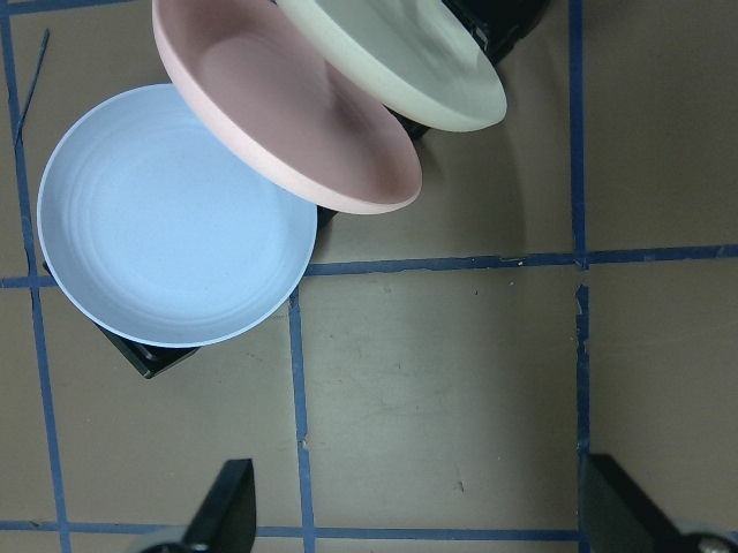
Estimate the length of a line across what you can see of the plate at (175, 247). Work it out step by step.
True size: about 19.6 cm
Edges: (60, 142), (267, 316)
Size in the image = sqrt((267 - 60)^2 + (316 - 142)^2) = 270 px
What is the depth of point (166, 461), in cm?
49.0
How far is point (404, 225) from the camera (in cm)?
44.3
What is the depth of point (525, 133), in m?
0.425
